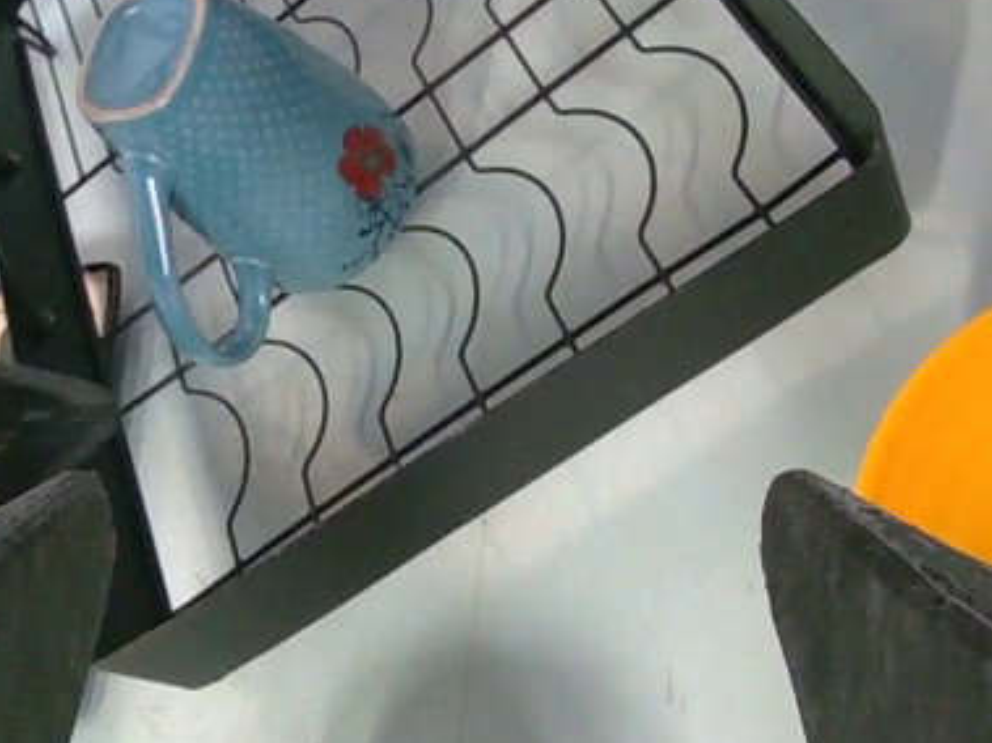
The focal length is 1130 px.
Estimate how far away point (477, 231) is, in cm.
39.4
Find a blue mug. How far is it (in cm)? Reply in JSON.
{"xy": [260, 147], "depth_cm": 35.7}
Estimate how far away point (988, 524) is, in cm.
25.0
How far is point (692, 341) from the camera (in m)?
0.318
